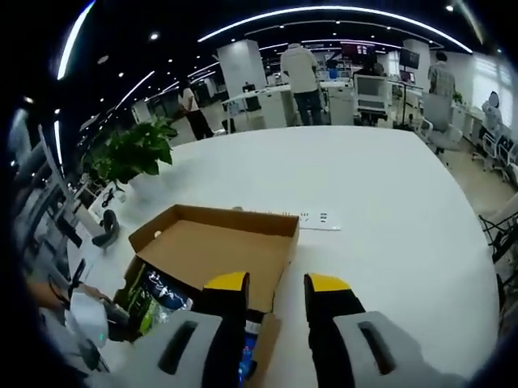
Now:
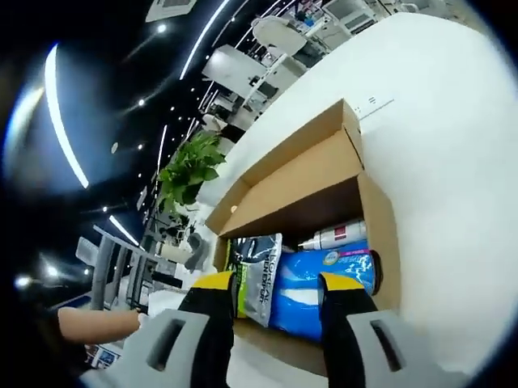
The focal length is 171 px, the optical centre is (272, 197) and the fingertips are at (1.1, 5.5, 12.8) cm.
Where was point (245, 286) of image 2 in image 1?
[150, 317]
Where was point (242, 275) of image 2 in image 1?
[149, 306]
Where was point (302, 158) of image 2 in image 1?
[233, 234]
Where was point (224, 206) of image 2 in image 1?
[148, 230]
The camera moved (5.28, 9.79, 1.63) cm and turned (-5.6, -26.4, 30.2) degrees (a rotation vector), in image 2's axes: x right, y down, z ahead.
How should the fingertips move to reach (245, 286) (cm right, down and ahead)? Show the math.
In image 1: (150, 317)
Lens distortion: too large to triangulate
Estimated depth ≈ 21.6 cm
Right of the camera ≈ -3.9 cm
Down from the camera ≈ 12.6 cm
Offset = (right, down, depth) − fingertips = (-3.9, 12.6, 21.6) − (1.1, 5.5, 12.8) = (-5.0, 7.1, 8.8) cm
Between the fingers? no
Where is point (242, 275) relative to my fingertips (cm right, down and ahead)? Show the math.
In image 1: (149, 306)
Lens distortion: too large to triangulate
Estimated depth ≈ 23.2 cm
Right of the camera ≈ -4.5 cm
Down from the camera ≈ 11.6 cm
Offset = (right, down, depth) − fingertips = (-4.5, 11.6, 23.2) − (1.1, 5.5, 12.8) = (-5.6, 6.1, 10.4) cm
Between the fingers? no
